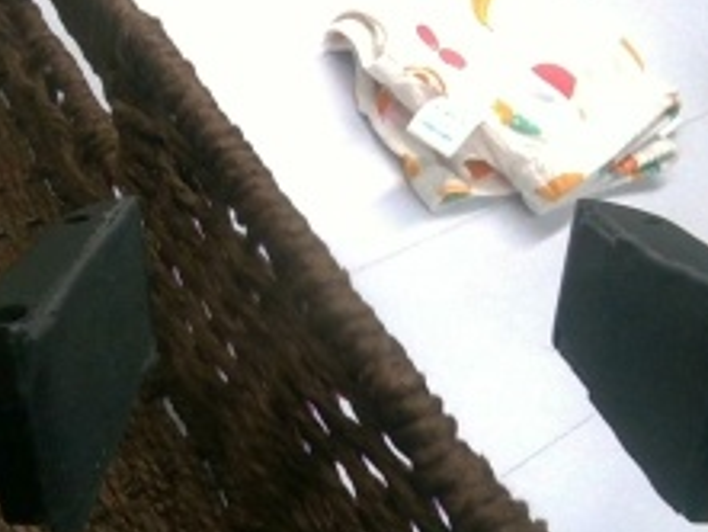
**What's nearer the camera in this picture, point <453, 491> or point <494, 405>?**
Point <453, 491>

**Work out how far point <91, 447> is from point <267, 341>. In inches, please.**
Approx. 2.3 inches

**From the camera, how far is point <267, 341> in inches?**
Approx. 5.5 inches

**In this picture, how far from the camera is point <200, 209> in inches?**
Approx. 6.0 inches

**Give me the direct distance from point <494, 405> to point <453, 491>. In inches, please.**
Approx. 5.9 inches

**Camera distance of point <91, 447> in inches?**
Approx. 3.4 inches

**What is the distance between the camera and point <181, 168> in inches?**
Approx. 6.1 inches

